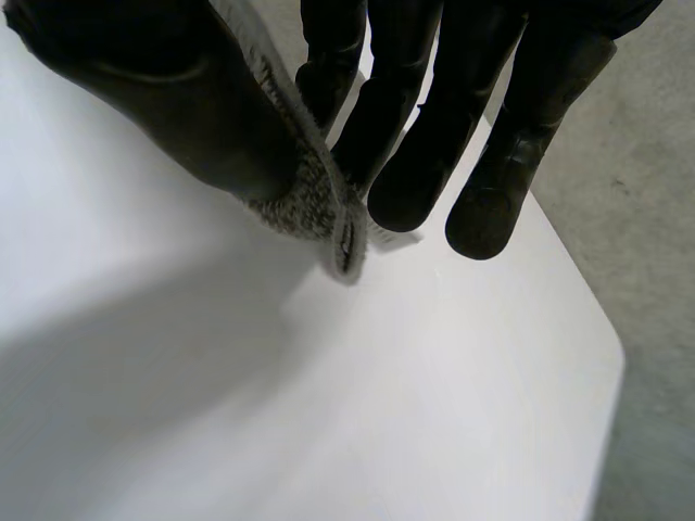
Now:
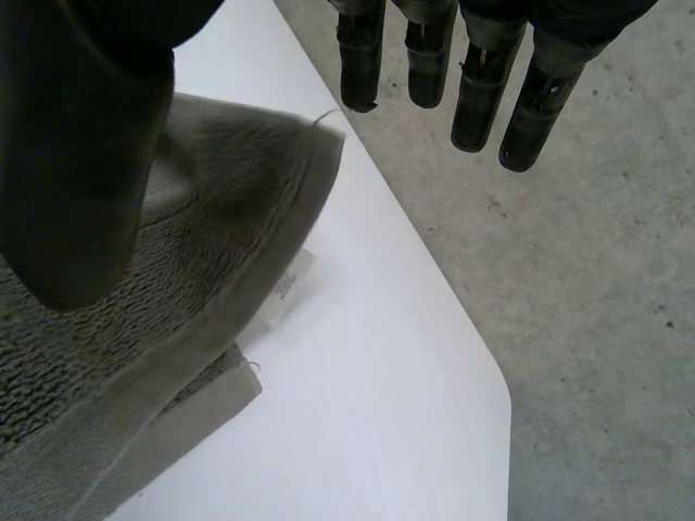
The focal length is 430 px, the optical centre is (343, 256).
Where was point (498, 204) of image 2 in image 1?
[622, 183]
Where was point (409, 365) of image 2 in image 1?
[525, 312]
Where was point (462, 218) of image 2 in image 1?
[584, 195]
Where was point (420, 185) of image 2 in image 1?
[546, 165]
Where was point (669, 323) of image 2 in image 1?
out of view
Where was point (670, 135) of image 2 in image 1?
out of view
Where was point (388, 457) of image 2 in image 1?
[503, 368]
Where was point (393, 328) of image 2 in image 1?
[513, 283]
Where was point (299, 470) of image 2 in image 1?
[445, 357]
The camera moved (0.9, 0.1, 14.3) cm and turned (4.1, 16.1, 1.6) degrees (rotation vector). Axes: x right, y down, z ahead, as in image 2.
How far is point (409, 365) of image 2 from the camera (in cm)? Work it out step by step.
Same point in image 1: (525, 312)
Lens distortion: small
Without the rotation = (525, 312) rotated by (-4.1, -16.1, -1.6) degrees = (398, 335)
Parallax in y = 335 - 365 = -30 px
Pixels from centre = 335 - 256 = 79 px
Depth = (focal length × move down - pixels from centre × move ahead) / parallax = (430 × 0.1 - 79 × 14.3) / (-30) = (43 - 1129.7) / (-30) = -1086.7 / (-30) = 36.2 cm
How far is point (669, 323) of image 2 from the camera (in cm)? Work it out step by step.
Same point in image 1: out of view, so can't triangulate
Estimated depth ≈ 51.3 cm
